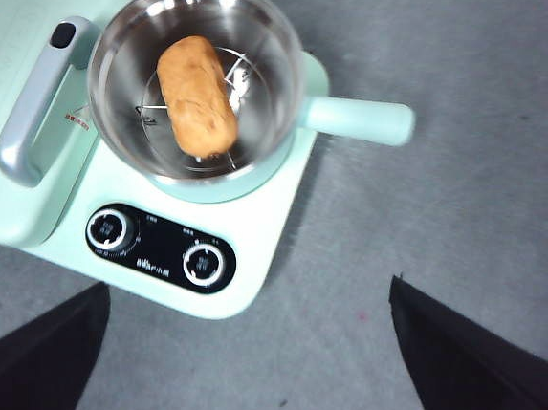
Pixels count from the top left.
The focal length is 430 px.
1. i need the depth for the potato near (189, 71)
Around 0.307 m.
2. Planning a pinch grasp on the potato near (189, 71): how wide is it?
Somewhere near 0.044 m.
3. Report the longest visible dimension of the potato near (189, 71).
0.086 m.
